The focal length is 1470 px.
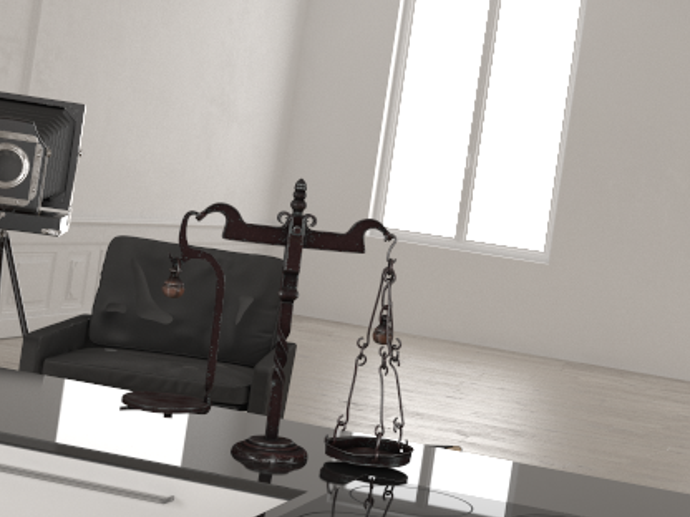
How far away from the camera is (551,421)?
30.5ft

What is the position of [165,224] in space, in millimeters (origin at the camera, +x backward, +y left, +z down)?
(-11697, 1380, -271)

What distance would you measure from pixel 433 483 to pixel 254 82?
1065cm

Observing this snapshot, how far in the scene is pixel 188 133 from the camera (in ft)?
39.1

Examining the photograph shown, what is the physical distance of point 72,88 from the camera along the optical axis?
10150mm

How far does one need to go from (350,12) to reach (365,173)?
4.96ft

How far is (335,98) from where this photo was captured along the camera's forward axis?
45.1ft

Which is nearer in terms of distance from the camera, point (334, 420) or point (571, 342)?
point (334, 420)

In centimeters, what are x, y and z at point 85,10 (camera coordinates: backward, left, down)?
(-1014, 173, -168)

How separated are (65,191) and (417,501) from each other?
485 centimetres

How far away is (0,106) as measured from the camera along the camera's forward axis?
682 centimetres

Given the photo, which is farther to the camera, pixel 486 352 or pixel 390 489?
pixel 486 352

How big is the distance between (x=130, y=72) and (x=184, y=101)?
0.96 meters

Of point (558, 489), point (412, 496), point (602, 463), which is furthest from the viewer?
point (602, 463)

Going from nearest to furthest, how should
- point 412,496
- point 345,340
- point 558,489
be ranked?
point 412,496, point 558,489, point 345,340

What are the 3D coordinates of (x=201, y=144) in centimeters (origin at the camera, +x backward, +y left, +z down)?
(-1218, 115, -93)

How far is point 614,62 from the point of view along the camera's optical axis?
507 inches

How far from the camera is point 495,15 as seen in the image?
13377mm

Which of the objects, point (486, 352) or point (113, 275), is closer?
point (113, 275)

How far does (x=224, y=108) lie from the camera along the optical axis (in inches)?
491

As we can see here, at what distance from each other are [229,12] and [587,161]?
3.40 metres

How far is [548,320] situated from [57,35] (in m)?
5.31

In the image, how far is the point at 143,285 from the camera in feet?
21.8
